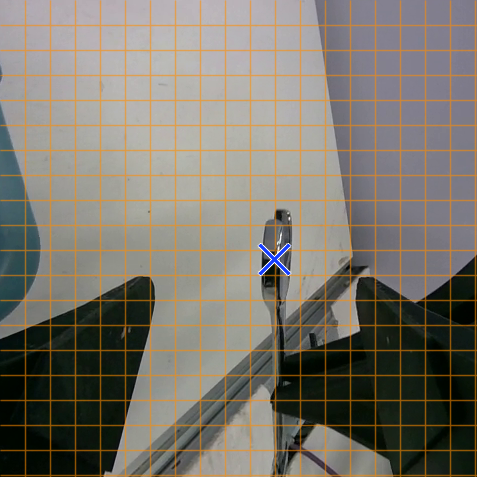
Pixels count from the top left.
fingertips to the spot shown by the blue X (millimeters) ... 13
